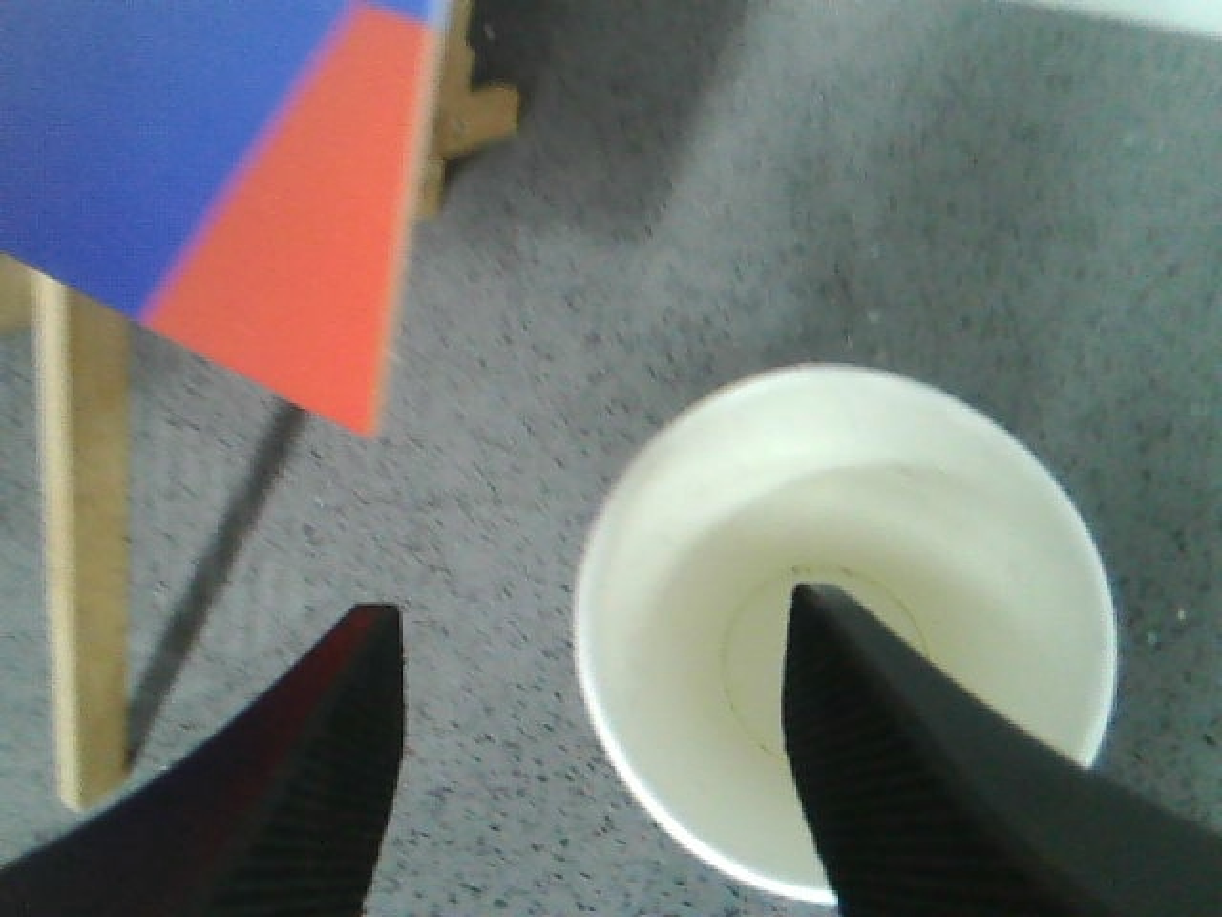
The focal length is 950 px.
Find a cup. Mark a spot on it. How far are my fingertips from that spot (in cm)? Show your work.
Where the fingertips would meet: pixel (595, 658), depth ~ 12.0 cm
Cup: pixel (854, 478), depth ~ 19.4 cm
Ahead = object depth - fingertip depth = 19.4 - 12.0 = 7.4 cm
Right of the fingertips ~ 5.3 cm
Down from the fingertips ~ -1.8 cm
Distance = sqrt(ahead**2 + right**2 + down**2) = sqrt(7.4**2 + 5.3**2 + (-1.8)**2) = 9.3 cm
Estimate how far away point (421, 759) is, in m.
0.30
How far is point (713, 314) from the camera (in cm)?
33.1
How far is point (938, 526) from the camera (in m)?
0.19
